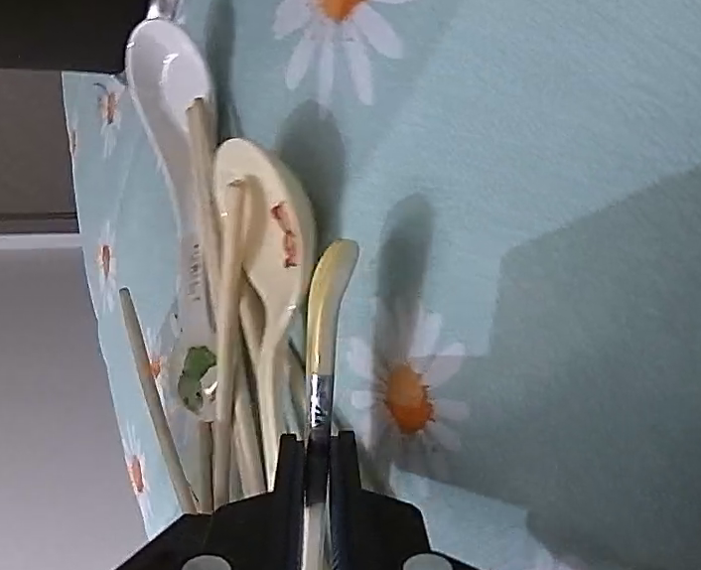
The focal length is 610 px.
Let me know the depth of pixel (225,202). 179 millimeters
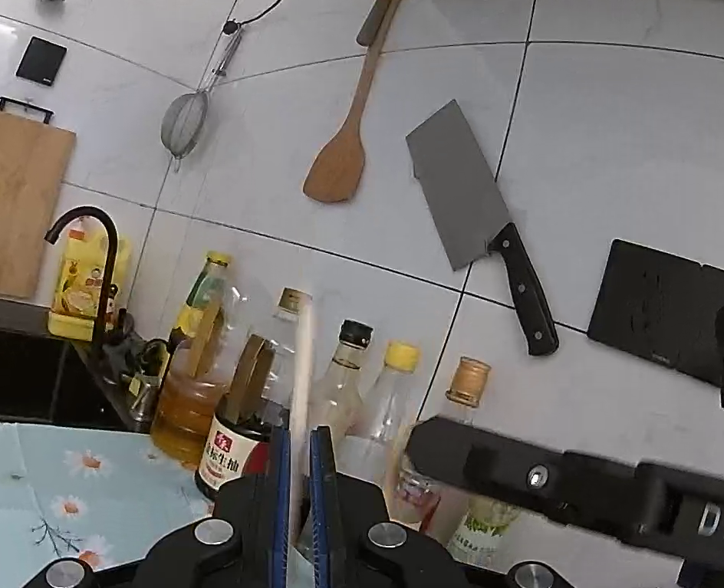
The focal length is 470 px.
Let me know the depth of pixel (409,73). 571 millimeters
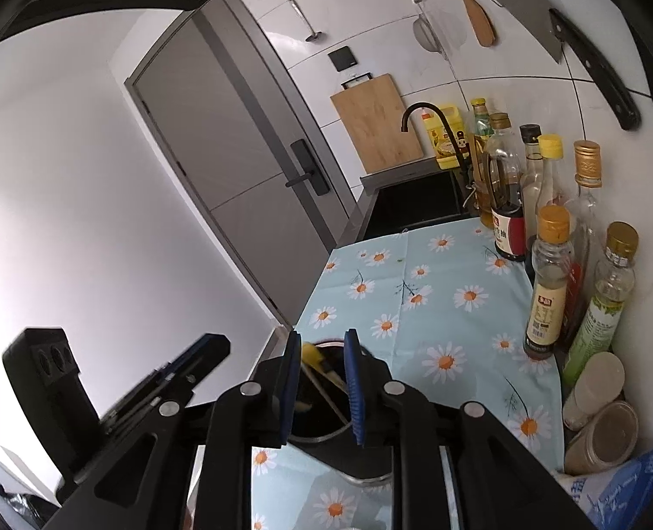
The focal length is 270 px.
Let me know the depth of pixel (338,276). 638 millimeters
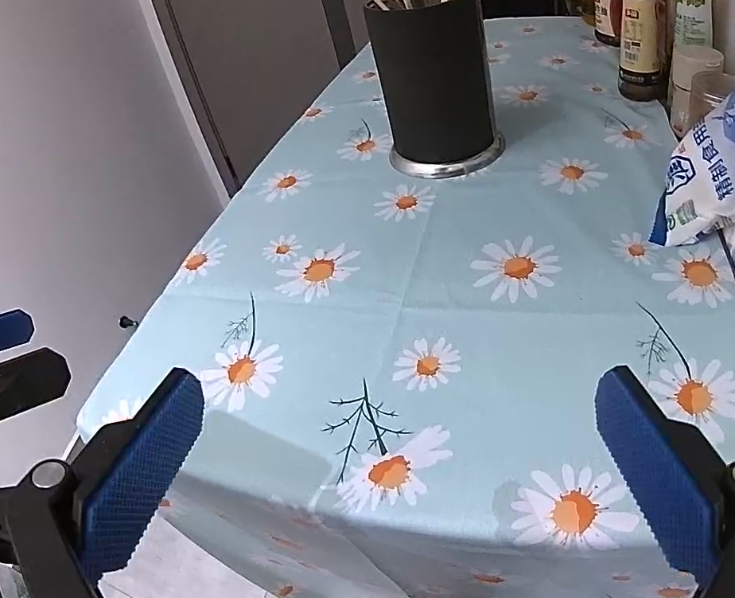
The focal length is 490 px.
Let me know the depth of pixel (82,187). 1394 millimeters
